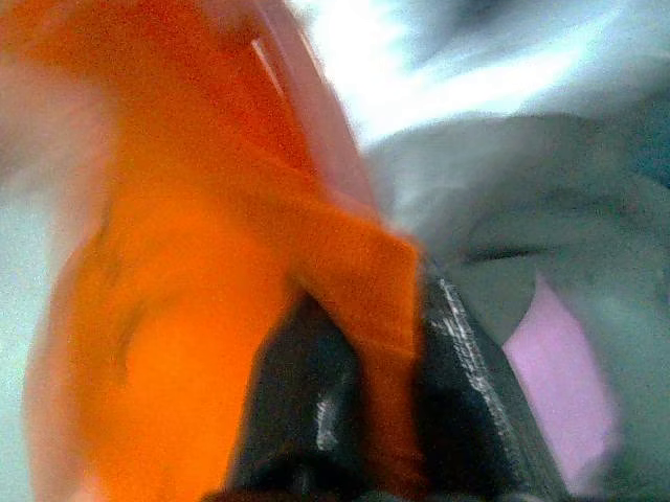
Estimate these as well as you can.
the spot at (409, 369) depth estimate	0.060 m
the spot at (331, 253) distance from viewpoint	0.068 m
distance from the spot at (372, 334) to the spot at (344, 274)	0.010 m
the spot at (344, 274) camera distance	0.065 m
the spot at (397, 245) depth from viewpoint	0.061 m
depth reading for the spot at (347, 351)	0.057 m
